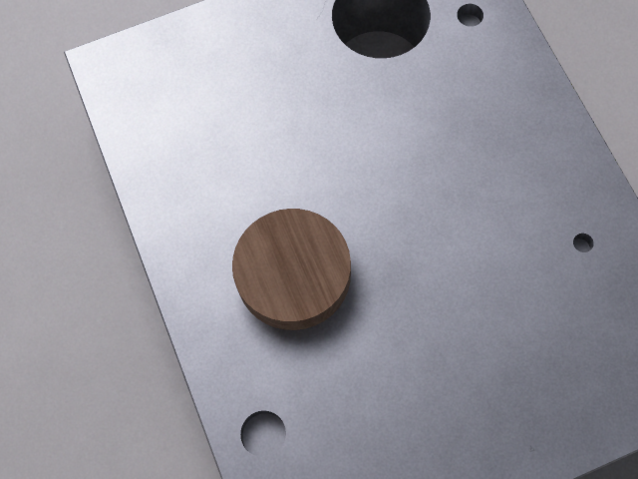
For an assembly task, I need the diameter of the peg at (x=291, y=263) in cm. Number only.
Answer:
3
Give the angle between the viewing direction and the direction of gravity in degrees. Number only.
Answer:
20
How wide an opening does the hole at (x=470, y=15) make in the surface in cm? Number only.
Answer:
1
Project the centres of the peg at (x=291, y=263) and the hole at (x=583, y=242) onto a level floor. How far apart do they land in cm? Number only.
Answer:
9
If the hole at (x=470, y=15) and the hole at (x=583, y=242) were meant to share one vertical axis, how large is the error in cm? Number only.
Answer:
9
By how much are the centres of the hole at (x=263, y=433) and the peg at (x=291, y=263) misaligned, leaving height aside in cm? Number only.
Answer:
5
